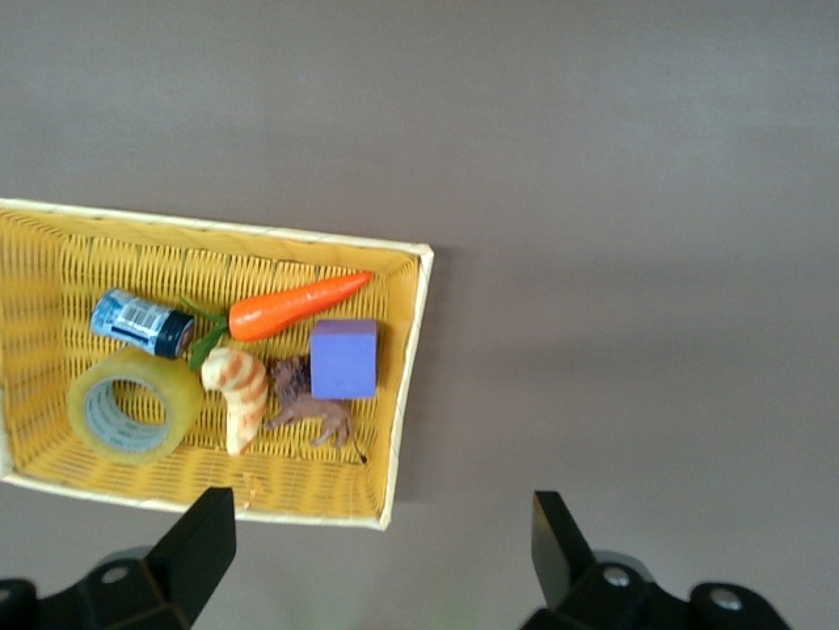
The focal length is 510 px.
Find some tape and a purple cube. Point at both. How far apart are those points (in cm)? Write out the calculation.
Tape: at (126, 440), depth ≈ 51.2 cm
Purple cube: at (342, 341), depth ≈ 46.5 cm
Gap in the image plane ≈ 25.1 cm
Depth gap = 51.2 - 46.5 = 4.7 cm
Straight-line distance = √(gap in the image plane² + depth gap²) = √(25.1² + 4.7²) = 25.5 cm
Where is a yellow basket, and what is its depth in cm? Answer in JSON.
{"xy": [66, 255], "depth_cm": 48.8}
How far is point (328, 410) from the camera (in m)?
0.52
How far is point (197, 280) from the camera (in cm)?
50.3
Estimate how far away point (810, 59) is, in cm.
47.0
